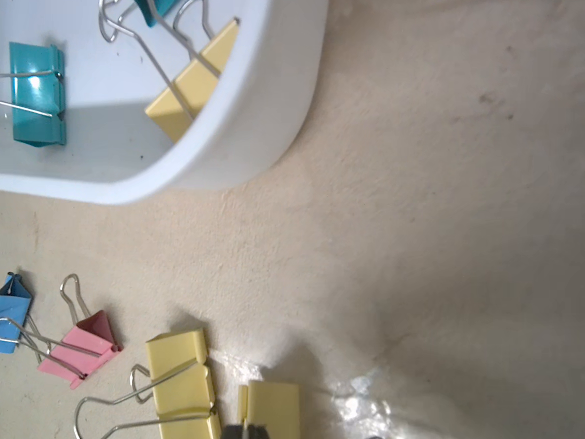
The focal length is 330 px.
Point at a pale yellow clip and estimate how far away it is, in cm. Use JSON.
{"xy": [185, 394], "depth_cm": 15.5}
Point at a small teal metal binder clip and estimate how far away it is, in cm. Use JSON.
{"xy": [38, 105], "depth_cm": 19.5}
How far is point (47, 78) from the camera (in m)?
0.195
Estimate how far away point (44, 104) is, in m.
0.196
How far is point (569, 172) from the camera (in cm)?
9.4
